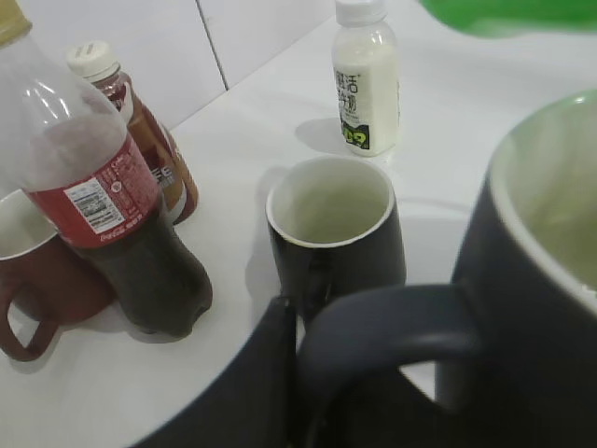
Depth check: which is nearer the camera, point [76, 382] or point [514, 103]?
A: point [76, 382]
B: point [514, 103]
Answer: A
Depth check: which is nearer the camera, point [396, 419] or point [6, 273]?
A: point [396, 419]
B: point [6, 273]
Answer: A
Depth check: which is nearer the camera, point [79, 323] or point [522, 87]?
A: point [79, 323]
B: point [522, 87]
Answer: A
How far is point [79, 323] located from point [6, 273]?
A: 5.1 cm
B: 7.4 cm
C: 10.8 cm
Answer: B
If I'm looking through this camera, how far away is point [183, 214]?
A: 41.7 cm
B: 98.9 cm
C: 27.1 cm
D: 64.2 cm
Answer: A
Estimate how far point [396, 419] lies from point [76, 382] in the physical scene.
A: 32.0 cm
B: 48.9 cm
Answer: A
